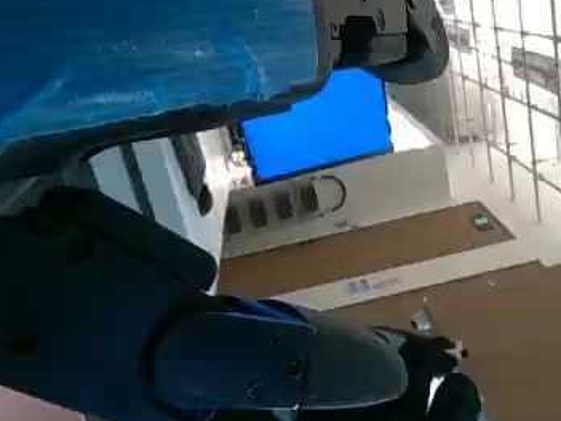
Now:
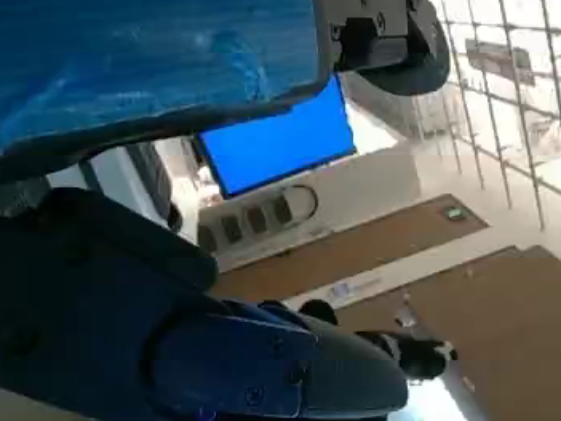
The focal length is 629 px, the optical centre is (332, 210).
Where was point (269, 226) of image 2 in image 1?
[295, 214]
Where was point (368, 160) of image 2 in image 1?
[399, 159]
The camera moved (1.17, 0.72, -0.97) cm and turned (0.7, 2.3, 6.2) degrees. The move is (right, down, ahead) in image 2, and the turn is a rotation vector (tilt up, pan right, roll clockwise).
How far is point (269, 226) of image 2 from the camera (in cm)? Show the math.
In image 1: (295, 214)
Lens distortion: small
Without the rotation = (295, 214) rotated by (-0.7, -2.3, -6.2) degrees = (271, 227)
Shift in x = 271 − 269 = 2 px, too small to triangulate
Depth ≈ 517.9 cm
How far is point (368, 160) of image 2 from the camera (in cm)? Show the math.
In image 1: (399, 159)
Lens distortion: small
Without the rotation = (399, 159) rotated by (-0.7, -2.3, -6.2) degrees = (368, 161)
Shift in y = 161 − 160 = 1 px, too small to triangulate
Depth ≈ 521.9 cm
